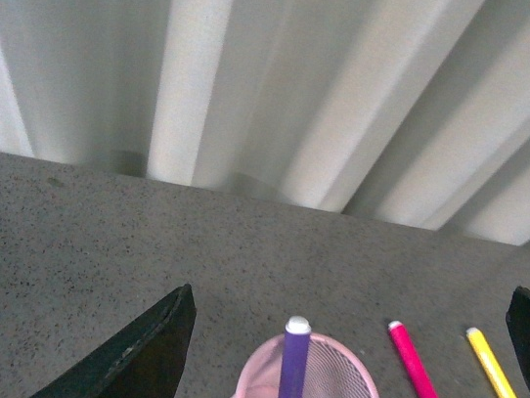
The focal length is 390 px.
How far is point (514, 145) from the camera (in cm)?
44.6
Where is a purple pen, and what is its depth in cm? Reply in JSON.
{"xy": [296, 330], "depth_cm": 22.2}
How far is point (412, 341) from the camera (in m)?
0.409
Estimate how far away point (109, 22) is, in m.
0.309
